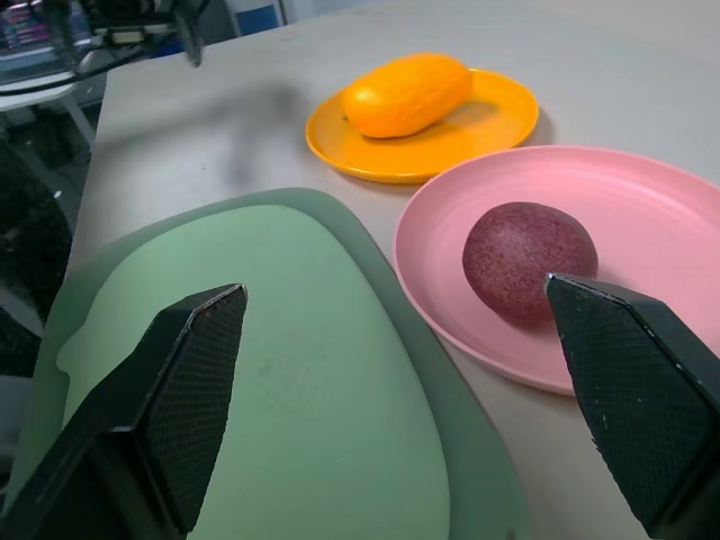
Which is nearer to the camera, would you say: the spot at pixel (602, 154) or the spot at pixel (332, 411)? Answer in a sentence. Looking at the spot at pixel (602, 154) and the spot at pixel (332, 411), the camera sits closer to the spot at pixel (332, 411).
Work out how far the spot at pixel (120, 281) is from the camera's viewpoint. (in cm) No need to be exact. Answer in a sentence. The z-distance from the camera to the spot at pixel (120, 281) is 30 centimetres.
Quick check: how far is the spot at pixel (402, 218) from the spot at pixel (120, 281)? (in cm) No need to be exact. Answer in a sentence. The straight-line distance between the spot at pixel (402, 218) and the spot at pixel (120, 281) is 19 centimetres.
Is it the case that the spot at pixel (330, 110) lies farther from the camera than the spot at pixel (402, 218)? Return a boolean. True
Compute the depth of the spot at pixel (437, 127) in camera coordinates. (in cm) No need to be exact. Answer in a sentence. The spot at pixel (437, 127) is at a depth of 39 centimetres.
